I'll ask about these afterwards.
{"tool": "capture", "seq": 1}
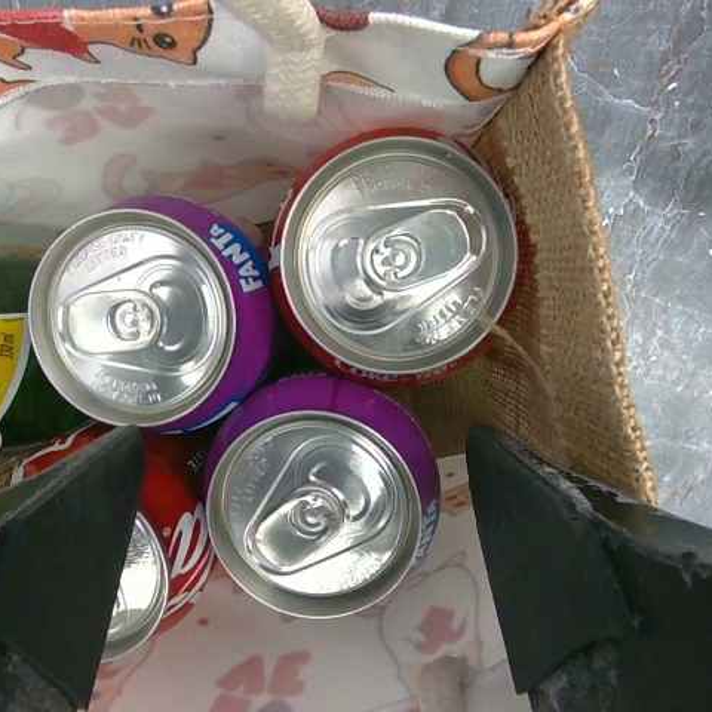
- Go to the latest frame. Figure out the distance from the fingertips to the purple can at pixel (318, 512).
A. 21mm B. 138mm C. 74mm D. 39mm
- A
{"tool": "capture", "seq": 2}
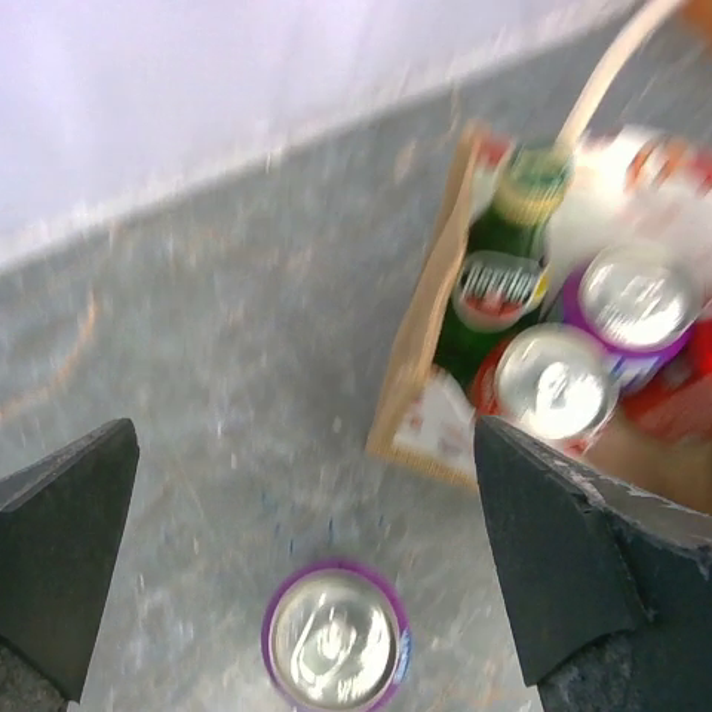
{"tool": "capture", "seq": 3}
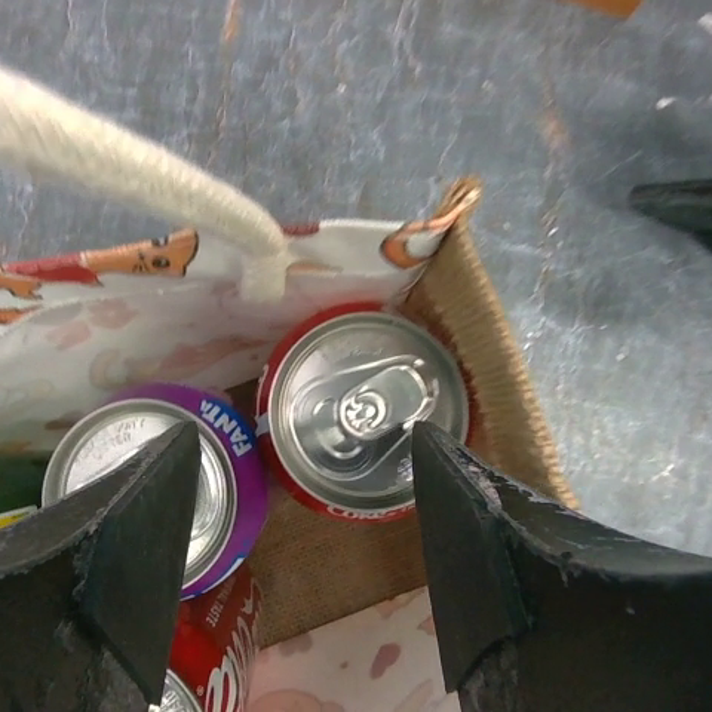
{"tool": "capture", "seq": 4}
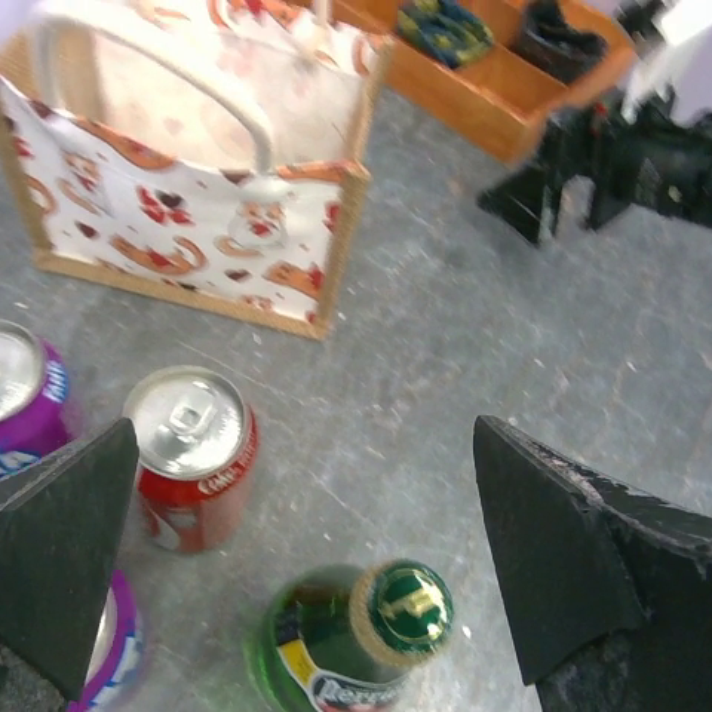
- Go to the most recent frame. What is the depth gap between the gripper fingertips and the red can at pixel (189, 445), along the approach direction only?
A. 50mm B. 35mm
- A
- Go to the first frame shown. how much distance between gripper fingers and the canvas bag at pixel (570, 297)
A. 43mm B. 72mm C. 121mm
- B
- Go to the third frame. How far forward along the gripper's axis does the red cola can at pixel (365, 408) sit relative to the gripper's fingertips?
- 9mm.
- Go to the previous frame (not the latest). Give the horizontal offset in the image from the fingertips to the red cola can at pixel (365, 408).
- Right by 17mm.
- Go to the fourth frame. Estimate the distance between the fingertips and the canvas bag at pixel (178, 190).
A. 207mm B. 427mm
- A
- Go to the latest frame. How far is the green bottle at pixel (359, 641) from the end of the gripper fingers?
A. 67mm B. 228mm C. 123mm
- A
